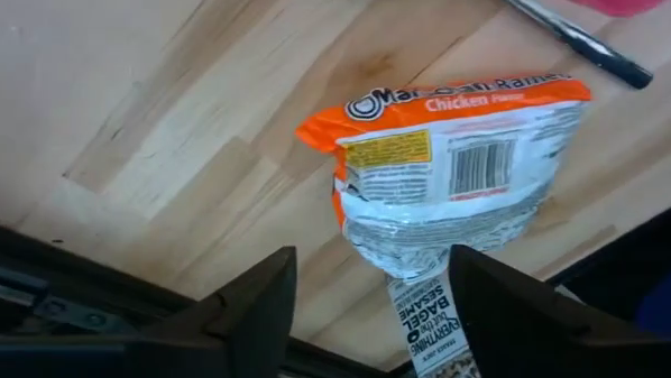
What's the z-distance of the sesame bagel packet @ 429,332 from the camera?
204 millimetres
What's the z-distance of the thin pen @ 575,37 from the camera?
166 millimetres
What's the z-distance of point 228,20 from the camera?
141 millimetres
What's the z-distance of point 459,66 from the camera?
171 millimetres
What's the z-distance of point 362,53 from the camera?
158 millimetres
What's the z-distance of point 545,217 from the camera?
252 millimetres
depth of point 301,368
287 millimetres
Can you measure point 273,94 to the thin pen @ 575,37?
142 millimetres
